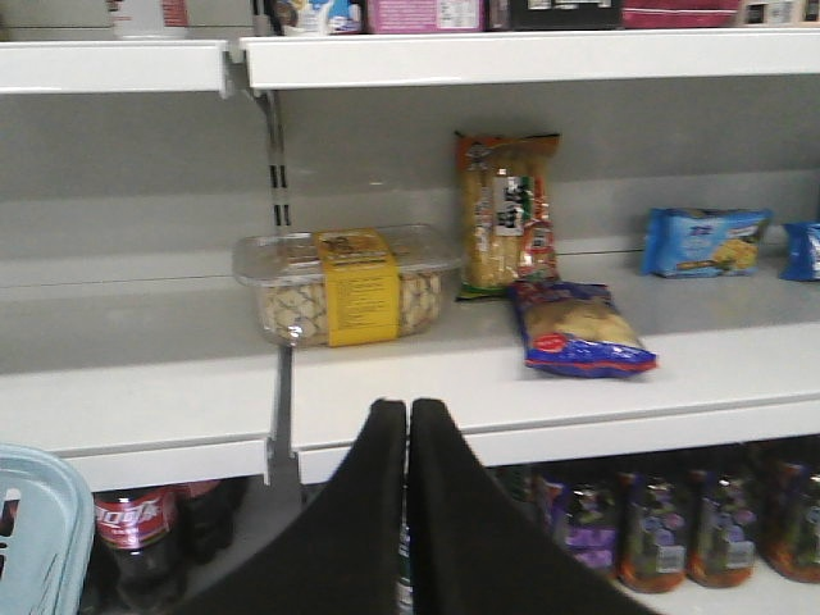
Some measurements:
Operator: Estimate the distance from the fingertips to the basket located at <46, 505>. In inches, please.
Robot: 12.4 inches.
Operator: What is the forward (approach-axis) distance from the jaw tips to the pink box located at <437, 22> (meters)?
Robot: 0.428 meters.
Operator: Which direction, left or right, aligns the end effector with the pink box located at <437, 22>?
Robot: Right.
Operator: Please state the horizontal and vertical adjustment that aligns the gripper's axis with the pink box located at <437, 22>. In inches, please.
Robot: Right 1.0 inches / up 3.3 inches.
